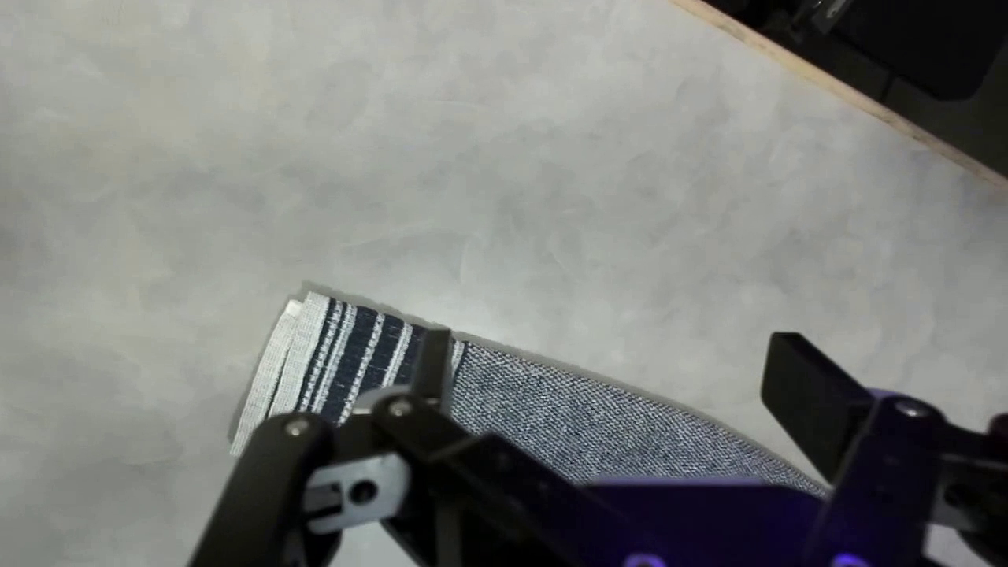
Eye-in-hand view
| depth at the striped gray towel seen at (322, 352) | 376 millimetres |
